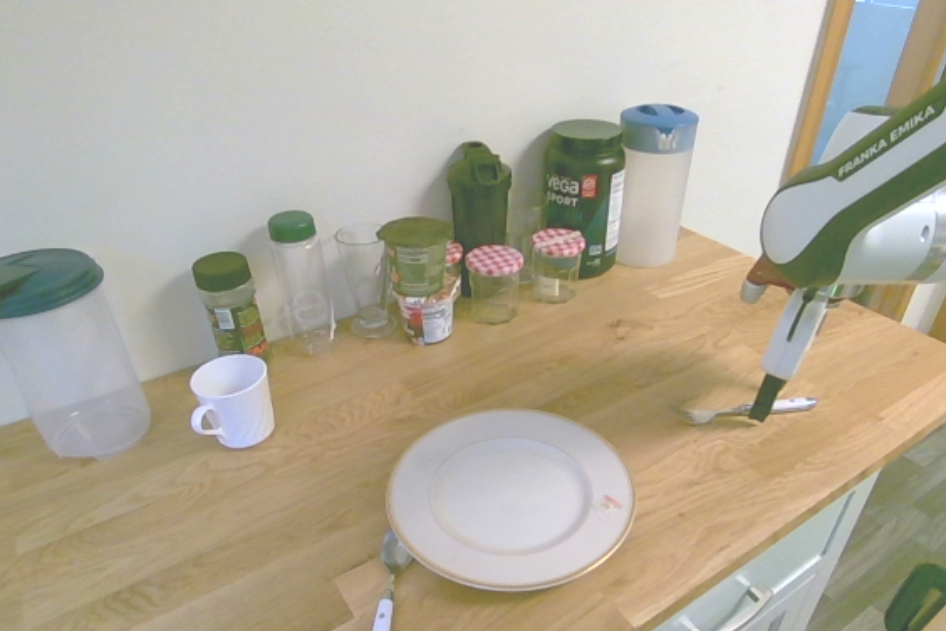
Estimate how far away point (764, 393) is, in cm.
75.4
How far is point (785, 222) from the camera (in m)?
0.551
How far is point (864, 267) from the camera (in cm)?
54.5
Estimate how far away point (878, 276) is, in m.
0.556
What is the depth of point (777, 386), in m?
0.737
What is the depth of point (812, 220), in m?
0.529
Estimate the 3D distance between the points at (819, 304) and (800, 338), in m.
0.043
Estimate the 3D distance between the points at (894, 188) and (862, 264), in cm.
9.1
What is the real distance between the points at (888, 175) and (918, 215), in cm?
9.0
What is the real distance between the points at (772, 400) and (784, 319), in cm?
12.7
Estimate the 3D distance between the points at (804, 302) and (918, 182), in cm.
20.2
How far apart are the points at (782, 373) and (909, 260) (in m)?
0.169
